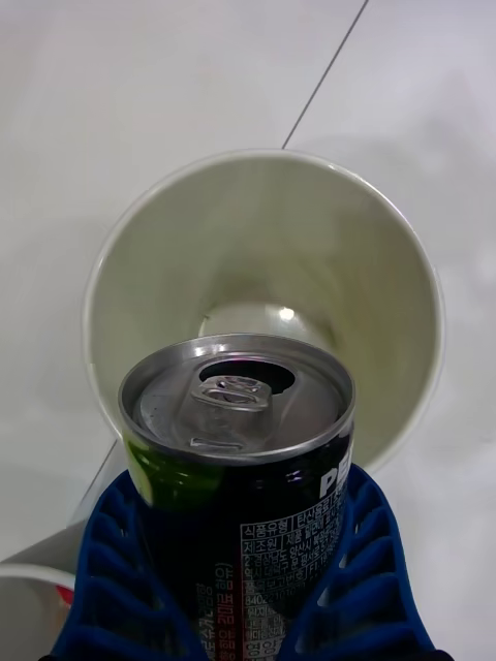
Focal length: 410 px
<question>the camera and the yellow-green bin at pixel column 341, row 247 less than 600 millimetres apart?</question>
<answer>Yes</answer>
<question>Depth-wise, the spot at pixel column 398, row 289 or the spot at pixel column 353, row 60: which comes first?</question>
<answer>The spot at pixel column 398, row 289</answer>
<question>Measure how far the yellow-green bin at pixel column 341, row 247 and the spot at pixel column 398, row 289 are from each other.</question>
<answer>59 millimetres</answer>
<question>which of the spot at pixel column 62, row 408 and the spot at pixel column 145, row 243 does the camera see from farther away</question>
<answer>The spot at pixel column 62, row 408</answer>
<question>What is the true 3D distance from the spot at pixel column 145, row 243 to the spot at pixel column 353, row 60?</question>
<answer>408 millimetres</answer>
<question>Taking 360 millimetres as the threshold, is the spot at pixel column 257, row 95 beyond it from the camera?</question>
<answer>Yes</answer>
